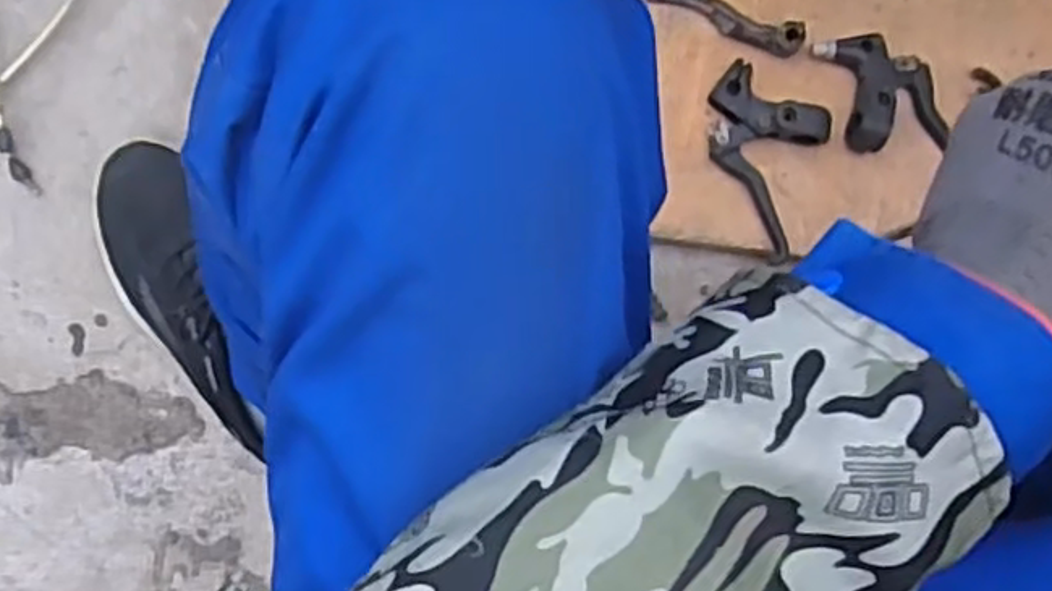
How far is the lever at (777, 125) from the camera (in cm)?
75.4
